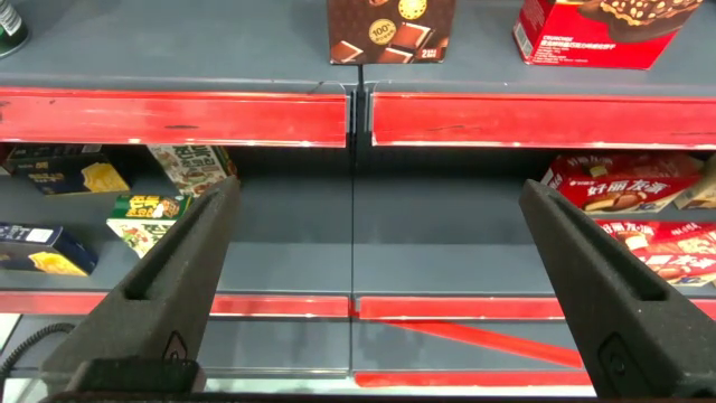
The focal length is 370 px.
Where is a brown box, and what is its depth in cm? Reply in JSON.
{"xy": [384, 31], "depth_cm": 27.0}
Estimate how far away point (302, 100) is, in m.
0.274
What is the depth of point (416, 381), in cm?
93.2
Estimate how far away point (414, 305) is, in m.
0.625
